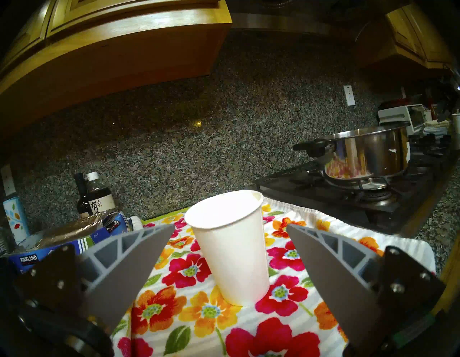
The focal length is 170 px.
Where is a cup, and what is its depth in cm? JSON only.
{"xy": [238, 226], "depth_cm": 14.5}
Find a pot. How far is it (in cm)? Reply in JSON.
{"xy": [350, 156], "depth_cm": 29.9}
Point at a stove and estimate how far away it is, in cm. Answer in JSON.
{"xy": [382, 208], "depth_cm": 22.4}
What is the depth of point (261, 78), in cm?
69.5
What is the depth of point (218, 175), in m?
0.675
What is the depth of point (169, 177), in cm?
61.9
